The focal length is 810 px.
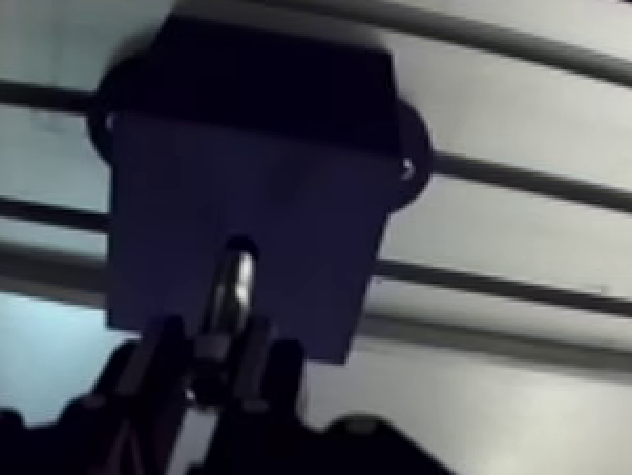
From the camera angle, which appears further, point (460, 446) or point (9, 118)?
point (460, 446)

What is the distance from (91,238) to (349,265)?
0.421 ft

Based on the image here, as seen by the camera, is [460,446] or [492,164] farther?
[460,446]

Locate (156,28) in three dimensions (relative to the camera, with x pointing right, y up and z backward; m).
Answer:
(-0.053, 0.069, -0.256)

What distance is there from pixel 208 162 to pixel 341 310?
0.194 feet

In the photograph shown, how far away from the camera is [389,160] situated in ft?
0.67

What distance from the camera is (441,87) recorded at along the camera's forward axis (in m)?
0.27

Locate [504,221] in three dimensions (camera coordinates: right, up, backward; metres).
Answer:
(0.071, 0.006, -0.297)

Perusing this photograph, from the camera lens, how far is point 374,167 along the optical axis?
0.20 meters

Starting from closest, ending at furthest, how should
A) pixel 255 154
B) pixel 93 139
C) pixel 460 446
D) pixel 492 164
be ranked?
pixel 255 154 < pixel 93 139 < pixel 492 164 < pixel 460 446

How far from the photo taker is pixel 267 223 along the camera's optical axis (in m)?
0.21

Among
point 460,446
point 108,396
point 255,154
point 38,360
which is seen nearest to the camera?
point 108,396

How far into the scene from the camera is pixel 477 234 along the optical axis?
30.1 centimetres

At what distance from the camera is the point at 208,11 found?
25.3 cm

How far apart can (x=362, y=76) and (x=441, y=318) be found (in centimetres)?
12.6

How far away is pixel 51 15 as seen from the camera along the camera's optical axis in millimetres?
253

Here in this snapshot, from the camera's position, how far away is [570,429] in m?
0.35

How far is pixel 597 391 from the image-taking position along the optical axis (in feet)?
1.10

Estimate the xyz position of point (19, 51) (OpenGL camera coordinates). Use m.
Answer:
(-0.103, 0.065, -0.261)

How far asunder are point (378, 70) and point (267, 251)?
0.07m

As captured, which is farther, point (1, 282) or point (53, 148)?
point (1, 282)

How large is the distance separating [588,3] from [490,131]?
0.06m

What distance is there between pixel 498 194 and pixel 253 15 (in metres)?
0.11
